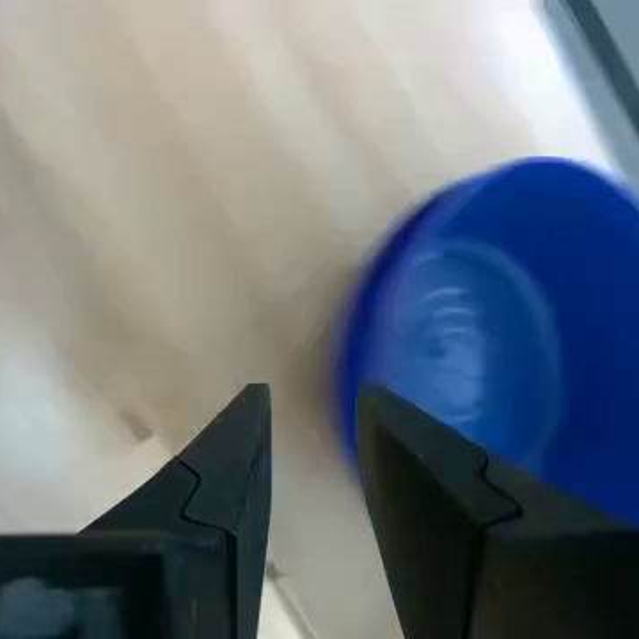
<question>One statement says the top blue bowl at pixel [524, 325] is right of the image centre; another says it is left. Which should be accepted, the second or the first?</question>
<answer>The first</answer>
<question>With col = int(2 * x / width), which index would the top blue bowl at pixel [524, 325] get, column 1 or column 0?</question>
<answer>Column 1</answer>
